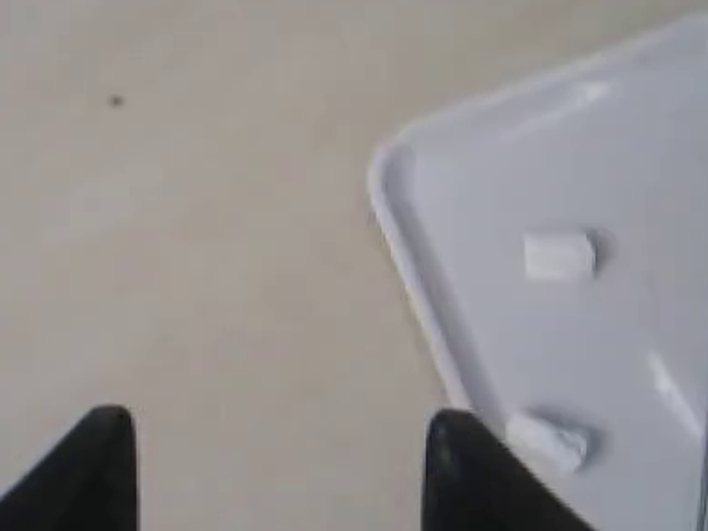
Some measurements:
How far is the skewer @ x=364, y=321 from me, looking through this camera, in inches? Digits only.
not found
What's the depth of the tray @ x=397, y=198 in this frame, in inches? Digits only.
16.4
